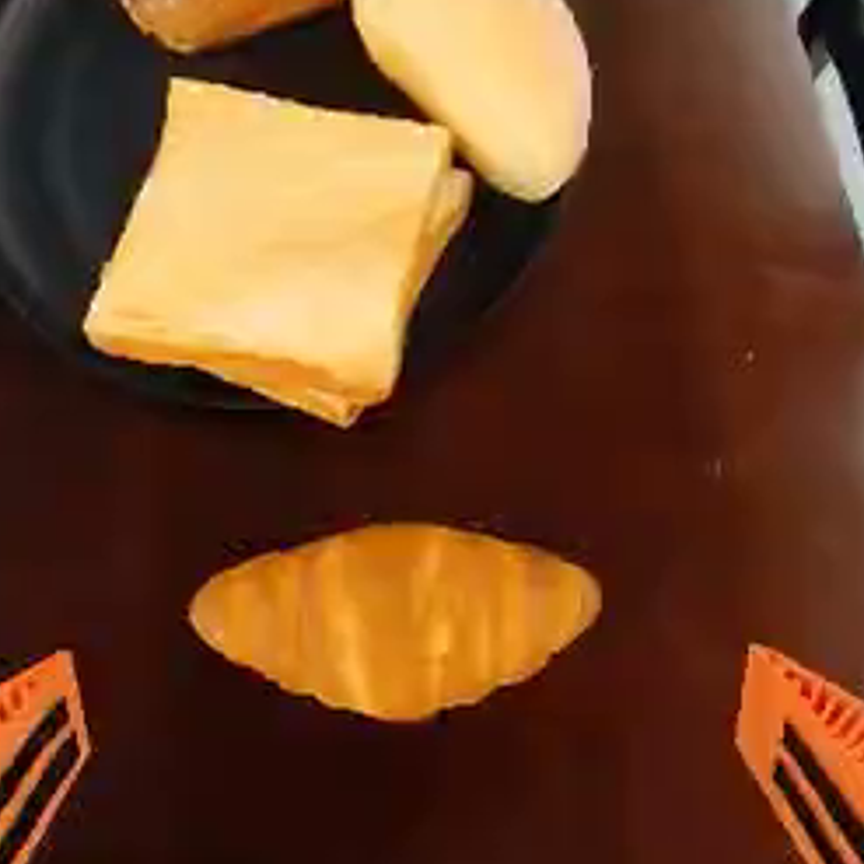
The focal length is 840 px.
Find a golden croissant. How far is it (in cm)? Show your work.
Position in the image: (397, 617)
Edge pixels: (194, 622), (592, 622)
Size in the image = 592 - 194 = 398 px
True size ≈ 14.0 cm
Distance = focal length × true size / size in the image = 840 × 14.0 / 398 = 29.5 cm
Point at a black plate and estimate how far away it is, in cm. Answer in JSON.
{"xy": [61, 89], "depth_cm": 35.1}
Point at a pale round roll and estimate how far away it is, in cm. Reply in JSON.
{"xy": [466, 22], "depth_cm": 30.3}
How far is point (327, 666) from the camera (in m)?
0.280
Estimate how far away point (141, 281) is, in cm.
29.4
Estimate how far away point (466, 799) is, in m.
0.305
